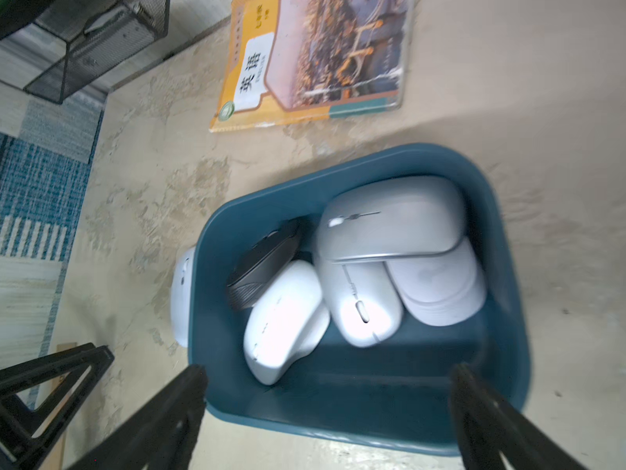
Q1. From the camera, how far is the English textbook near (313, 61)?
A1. 11.8 in

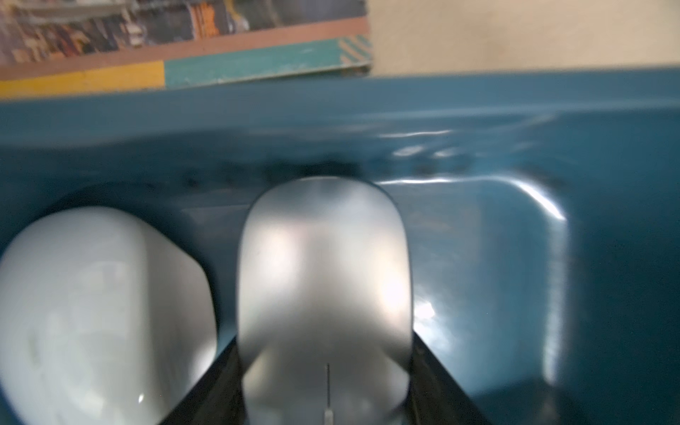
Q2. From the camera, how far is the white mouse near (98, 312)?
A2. 2.7 in

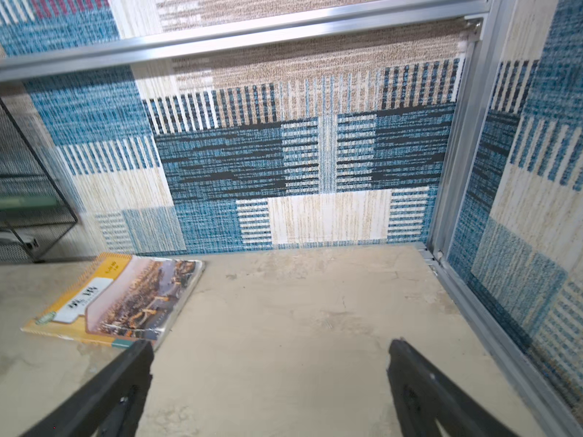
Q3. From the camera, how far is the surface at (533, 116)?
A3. 13.5 in

